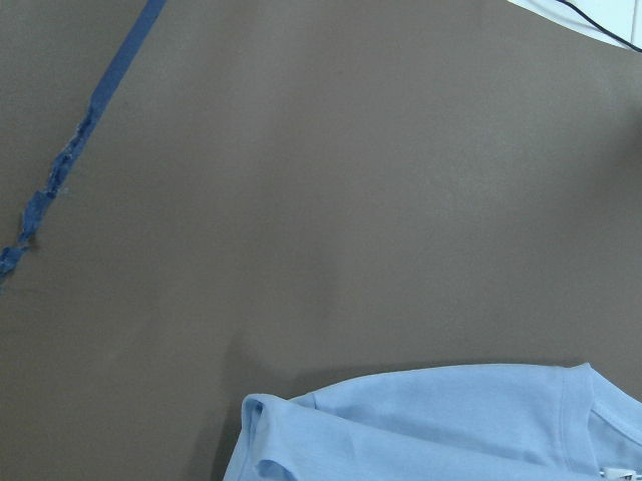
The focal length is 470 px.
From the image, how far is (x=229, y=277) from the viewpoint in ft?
0.823

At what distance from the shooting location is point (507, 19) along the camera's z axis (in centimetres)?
34.1

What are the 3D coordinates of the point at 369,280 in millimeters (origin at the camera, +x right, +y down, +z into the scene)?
(27, 21, 266)

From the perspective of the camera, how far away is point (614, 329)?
28.8 centimetres

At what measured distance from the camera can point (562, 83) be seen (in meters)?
0.334

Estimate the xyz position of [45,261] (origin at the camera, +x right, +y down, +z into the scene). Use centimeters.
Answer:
(-13.9, 0.9, 23.5)

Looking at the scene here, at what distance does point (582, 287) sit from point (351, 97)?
18.8 centimetres

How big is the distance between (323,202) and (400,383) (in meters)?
0.110

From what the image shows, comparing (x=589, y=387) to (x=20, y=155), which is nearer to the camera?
(x=20, y=155)

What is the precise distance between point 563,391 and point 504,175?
13.5 centimetres

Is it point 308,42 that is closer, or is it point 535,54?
point 308,42

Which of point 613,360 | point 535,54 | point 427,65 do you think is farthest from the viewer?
point 535,54

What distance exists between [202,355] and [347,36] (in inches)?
8.69

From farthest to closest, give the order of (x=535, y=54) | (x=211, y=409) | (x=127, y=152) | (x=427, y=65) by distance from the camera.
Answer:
(x=535, y=54) → (x=427, y=65) → (x=127, y=152) → (x=211, y=409)

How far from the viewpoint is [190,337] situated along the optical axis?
9.39 inches

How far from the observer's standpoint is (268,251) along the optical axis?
0.850 ft

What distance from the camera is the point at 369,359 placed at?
0.833 feet

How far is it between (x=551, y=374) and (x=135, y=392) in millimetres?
227

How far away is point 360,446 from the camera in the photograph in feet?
0.771

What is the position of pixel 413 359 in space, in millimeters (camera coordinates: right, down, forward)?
(51, 64, 259)

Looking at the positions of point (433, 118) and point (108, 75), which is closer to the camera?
point (108, 75)

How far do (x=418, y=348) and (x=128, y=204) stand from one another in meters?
0.177

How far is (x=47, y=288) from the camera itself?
0.760 ft
